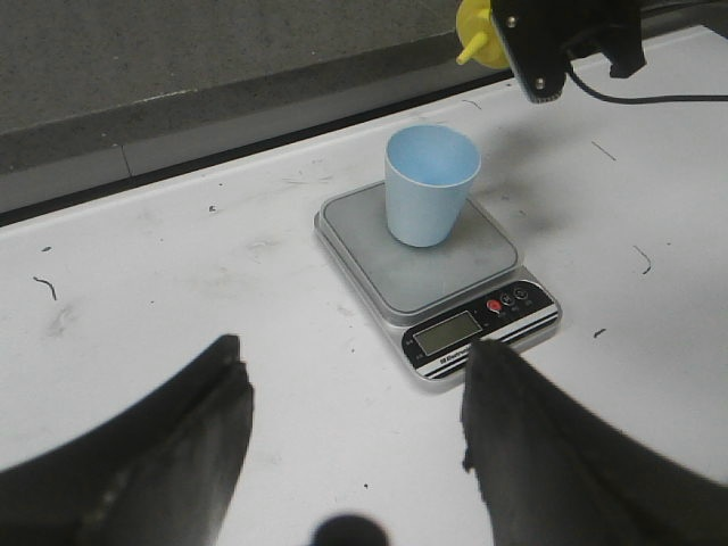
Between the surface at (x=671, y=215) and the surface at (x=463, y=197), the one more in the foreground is the surface at (x=463, y=197).
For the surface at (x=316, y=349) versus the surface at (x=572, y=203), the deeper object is the surface at (x=572, y=203).
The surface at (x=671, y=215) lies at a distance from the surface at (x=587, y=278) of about 14 cm.
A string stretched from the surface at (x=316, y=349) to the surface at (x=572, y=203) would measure 32 cm.
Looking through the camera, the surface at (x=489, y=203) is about 58 cm away.
